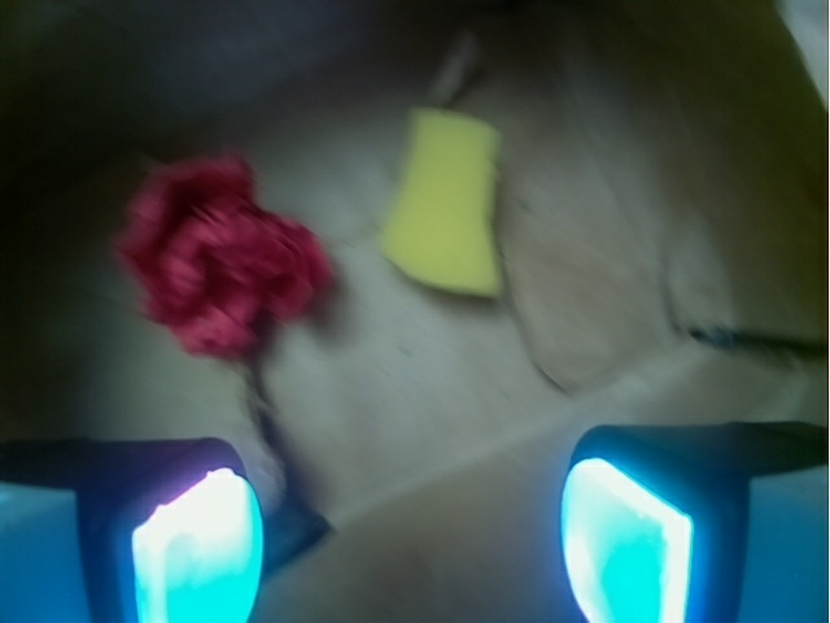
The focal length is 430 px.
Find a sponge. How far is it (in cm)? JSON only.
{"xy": [436, 236], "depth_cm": 13.9}
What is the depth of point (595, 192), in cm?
16.8
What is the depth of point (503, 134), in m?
0.169
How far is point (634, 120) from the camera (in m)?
0.156
